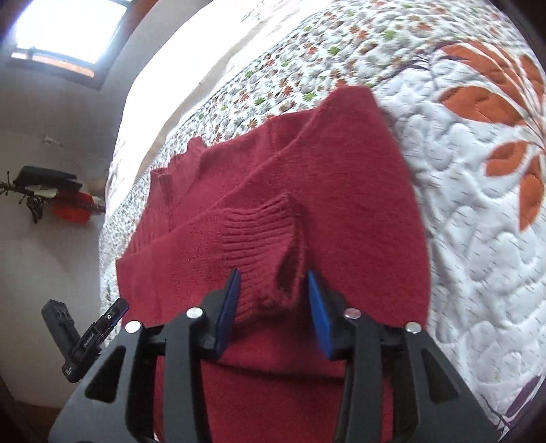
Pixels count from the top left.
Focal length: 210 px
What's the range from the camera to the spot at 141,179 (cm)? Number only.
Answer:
39.8
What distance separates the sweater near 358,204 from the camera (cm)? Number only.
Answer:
10.5
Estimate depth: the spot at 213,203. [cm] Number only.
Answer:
19.7
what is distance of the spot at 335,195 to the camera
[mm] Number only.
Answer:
115
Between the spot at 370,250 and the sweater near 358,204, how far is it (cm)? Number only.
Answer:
2.5
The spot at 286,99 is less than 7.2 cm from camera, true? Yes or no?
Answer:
No
